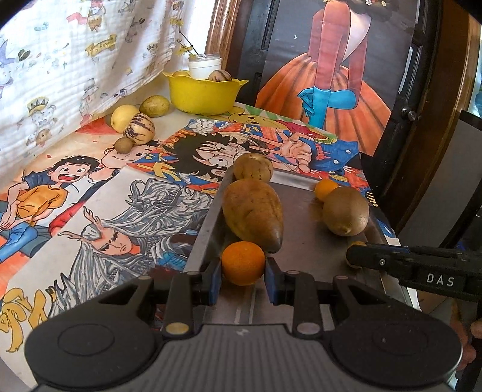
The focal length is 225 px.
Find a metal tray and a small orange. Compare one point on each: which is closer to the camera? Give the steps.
Metal tray: pixel (304, 223), depth: about 24.4 cm
Small orange: pixel (242, 263), depth: about 13.3 cm
Comparison: 13.3 < 24.4
Answer: small orange
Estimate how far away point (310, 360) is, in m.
0.046
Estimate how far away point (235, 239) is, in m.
0.200
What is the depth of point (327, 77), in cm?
73.3
